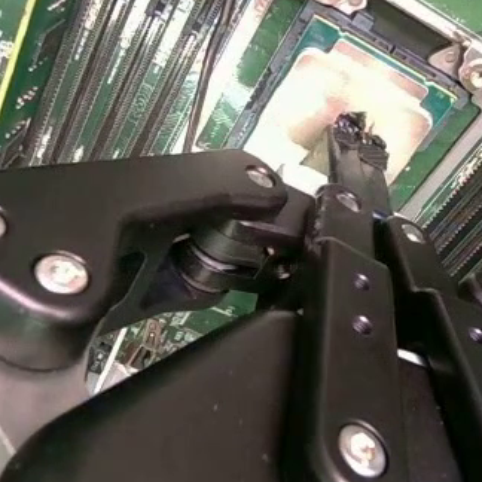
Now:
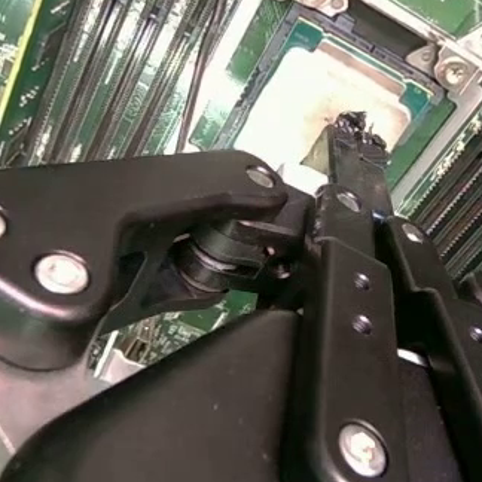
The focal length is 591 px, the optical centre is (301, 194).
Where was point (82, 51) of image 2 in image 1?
[83, 49]
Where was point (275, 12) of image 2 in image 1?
[289, 9]
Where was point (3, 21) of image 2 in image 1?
[0, 16]
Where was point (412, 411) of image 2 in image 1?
on the gripper
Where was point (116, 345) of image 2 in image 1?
[121, 352]
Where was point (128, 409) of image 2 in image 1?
on the gripper
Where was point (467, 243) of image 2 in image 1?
out of view
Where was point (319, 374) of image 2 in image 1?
on the gripper
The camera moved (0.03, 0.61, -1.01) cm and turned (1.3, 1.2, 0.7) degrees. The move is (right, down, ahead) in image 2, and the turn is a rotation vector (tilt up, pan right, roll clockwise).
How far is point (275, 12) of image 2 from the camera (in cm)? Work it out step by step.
Same point in image 1: (289, 9)
Lens distortion: small
Corrected for the turn = (289, 9) rotated by (-1.3, -1.2, -0.7) degrees = (275, 24)
Disparity in y = 24 - 12 = 12 px
Pixels from centre = 24 - 194 = -170 px
Depth = (focal length * move down - pixels from centre * move ahead) / disparity = (591 * 0.61 - (-170) * (-1.01)) / 12 = (360.51 - 171.7) / 12 = 188.81 / 12 = 15.7 cm
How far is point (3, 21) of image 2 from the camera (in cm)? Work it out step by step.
Same point in image 1: (0, 16)
Lens distortion: small
Corrected for the turn = (0, 16) rotated by (-1.3, -1.2, -0.7) degrees = (-16, 32)
Disparity in x = -16 - 3 = -19 px
Pixels from centre = -16 - 301 = -317 px
Depth = (focal length * move right - pixels from centre * move ahead) / disparity = (591 * 0.03 - (-317) * (-1.01)) / (-19) = (17.73 - 320.17) / (-19) = -302.44 / (-19) = 15.9 cm
